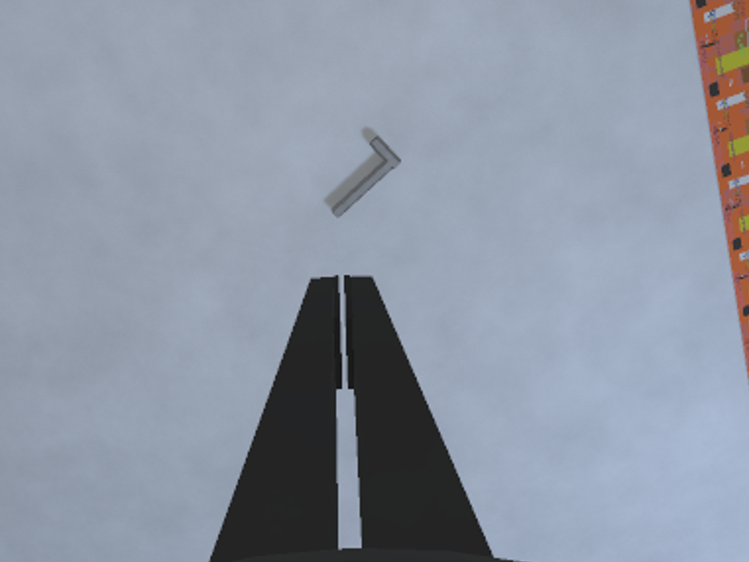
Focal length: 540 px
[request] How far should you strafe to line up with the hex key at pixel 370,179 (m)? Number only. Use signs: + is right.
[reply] 0.020
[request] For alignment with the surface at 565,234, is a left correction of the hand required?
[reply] no
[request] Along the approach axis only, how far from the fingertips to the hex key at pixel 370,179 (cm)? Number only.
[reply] 20.2
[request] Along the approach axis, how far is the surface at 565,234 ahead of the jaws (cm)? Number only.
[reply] 20.5
